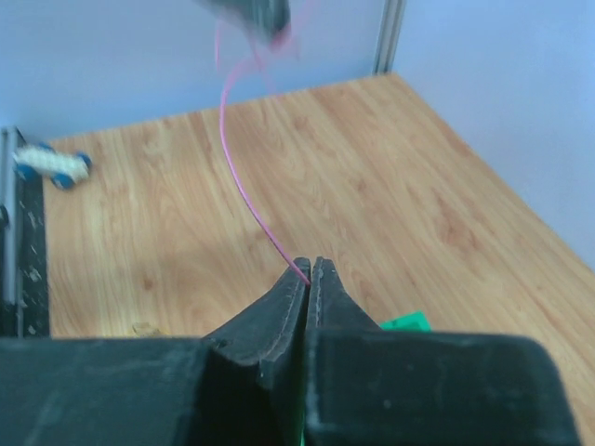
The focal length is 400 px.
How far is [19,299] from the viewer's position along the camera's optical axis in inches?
20.71

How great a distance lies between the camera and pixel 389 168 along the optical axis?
681mm

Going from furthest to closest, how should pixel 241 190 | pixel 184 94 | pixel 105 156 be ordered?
pixel 184 94 → pixel 105 156 → pixel 241 190

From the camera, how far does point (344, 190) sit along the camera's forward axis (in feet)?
2.11

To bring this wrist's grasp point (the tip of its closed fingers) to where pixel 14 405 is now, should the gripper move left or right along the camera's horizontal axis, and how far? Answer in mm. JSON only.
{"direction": "left", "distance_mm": 26}

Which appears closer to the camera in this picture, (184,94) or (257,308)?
(257,308)

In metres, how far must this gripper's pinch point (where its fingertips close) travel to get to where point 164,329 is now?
0.40

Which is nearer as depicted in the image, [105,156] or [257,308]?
[257,308]

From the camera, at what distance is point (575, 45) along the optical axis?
1.613 ft

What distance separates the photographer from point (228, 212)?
2.004ft

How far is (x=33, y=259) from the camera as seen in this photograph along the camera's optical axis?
564mm

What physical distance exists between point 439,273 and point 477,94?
339 millimetres

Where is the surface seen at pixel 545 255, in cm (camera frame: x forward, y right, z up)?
(57.0, 37.1, -4.8)

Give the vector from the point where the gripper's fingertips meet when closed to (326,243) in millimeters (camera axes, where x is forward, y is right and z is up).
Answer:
(428, 39, -13)

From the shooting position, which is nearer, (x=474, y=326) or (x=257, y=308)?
(x=257, y=308)

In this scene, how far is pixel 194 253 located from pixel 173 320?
0.10m

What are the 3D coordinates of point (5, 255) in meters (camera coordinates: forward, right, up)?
(0.553, -0.388, -0.043)

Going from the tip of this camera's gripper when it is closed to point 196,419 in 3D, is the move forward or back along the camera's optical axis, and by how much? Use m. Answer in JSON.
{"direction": "back", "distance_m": 0.115}

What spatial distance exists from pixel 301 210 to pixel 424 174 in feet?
0.75

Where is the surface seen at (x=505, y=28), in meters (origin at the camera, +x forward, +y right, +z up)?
(0.582, 0.317, 0.297)

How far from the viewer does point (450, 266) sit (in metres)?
0.56

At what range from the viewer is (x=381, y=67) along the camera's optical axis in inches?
34.87

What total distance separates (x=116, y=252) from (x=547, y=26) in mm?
667

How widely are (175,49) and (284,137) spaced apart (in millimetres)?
242

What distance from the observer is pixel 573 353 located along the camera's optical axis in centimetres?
47.7

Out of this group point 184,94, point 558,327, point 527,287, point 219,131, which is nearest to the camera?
point 558,327

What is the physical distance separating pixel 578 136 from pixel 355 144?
0.34m
